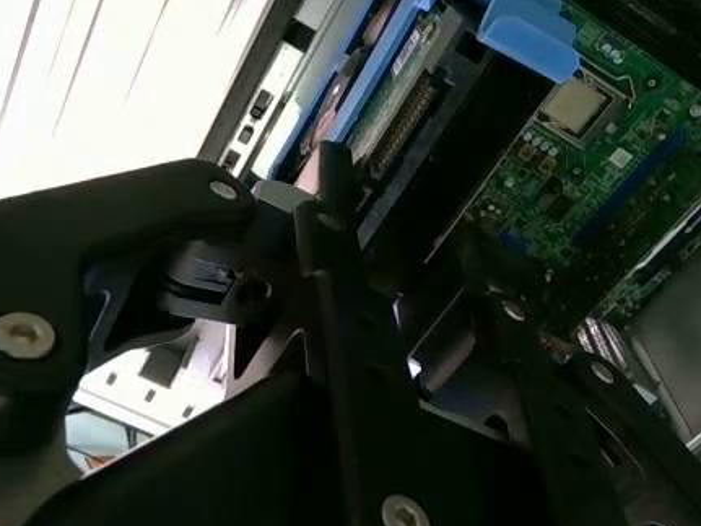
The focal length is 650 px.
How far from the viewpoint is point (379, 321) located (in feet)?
0.31

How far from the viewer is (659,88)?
1.404ft

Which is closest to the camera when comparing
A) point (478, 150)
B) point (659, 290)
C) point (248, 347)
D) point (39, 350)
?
point (39, 350)

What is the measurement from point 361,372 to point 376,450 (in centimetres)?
1.3

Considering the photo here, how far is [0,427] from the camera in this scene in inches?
2.59

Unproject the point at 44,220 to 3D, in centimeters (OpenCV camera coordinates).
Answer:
(-4.1, -0.6, 8.5)

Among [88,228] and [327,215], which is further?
[327,215]

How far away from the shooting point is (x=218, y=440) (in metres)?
0.07

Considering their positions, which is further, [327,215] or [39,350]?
[327,215]

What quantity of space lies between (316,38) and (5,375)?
238 millimetres

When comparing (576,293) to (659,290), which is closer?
(576,293)

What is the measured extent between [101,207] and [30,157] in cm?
45.9

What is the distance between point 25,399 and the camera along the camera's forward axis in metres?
0.07

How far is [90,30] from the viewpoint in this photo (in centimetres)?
43.9

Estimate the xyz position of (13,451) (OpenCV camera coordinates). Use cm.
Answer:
(-3.6, 2.0, 6.8)

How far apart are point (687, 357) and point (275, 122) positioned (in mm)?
338

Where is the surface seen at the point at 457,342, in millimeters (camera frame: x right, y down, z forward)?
(20, 15, 123)

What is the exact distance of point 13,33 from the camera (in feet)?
1.45

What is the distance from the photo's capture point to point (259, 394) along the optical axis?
0.08 meters

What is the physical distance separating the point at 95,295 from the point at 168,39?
0.40 metres

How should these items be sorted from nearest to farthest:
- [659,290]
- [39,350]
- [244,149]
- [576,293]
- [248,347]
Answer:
[39,350] < [248,347] < [244,149] < [576,293] < [659,290]

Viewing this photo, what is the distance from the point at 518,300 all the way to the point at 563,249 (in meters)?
0.39

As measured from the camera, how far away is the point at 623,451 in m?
0.11
